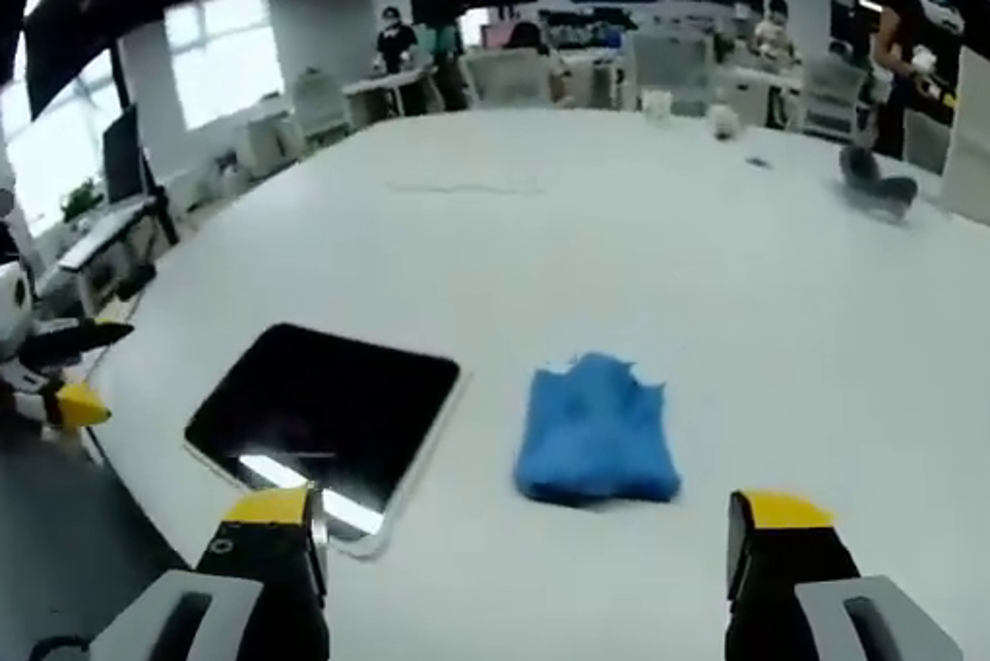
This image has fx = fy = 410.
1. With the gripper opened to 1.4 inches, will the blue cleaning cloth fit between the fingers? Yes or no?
No.
